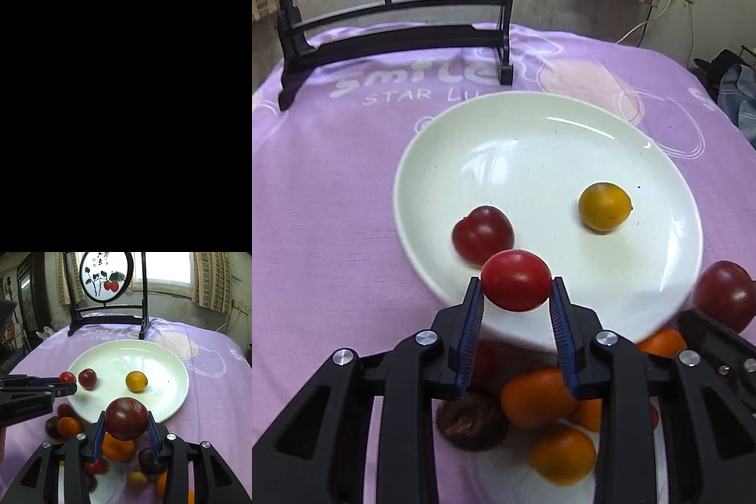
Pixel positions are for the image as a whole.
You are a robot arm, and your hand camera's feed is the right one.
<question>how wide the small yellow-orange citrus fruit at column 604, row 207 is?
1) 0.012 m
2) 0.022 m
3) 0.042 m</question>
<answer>3</answer>
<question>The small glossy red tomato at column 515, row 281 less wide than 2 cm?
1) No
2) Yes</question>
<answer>1</answer>
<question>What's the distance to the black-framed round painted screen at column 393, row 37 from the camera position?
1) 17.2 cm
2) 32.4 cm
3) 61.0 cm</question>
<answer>2</answer>
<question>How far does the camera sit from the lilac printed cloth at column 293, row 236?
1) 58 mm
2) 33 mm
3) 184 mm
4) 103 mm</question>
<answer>3</answer>
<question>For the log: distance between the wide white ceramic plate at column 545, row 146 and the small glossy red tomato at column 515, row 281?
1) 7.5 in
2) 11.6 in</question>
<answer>1</answer>
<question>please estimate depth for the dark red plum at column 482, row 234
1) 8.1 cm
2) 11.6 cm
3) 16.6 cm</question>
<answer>3</answer>
